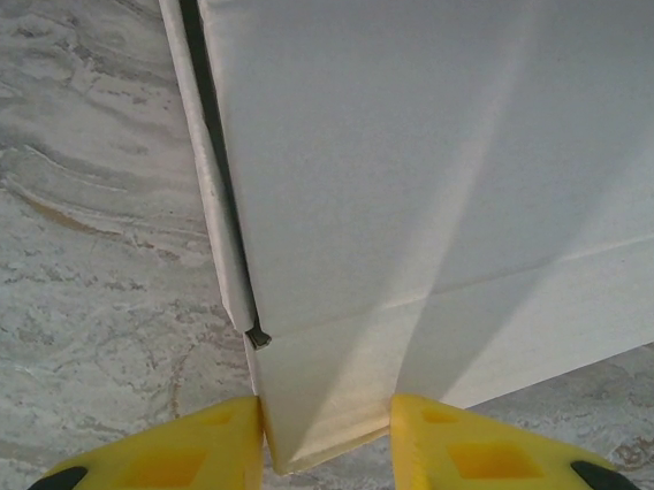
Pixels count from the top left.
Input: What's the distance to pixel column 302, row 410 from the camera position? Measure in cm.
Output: Its depth is about 9.7 cm.
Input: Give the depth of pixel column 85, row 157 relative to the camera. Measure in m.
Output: Around 0.109 m.
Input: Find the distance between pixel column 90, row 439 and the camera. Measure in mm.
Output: Maybe 111 mm.
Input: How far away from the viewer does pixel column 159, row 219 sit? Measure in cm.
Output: 11.4 cm from the camera.
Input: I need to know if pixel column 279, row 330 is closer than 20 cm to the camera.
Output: yes
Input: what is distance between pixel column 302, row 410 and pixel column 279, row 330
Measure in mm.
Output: Close to 20 mm.
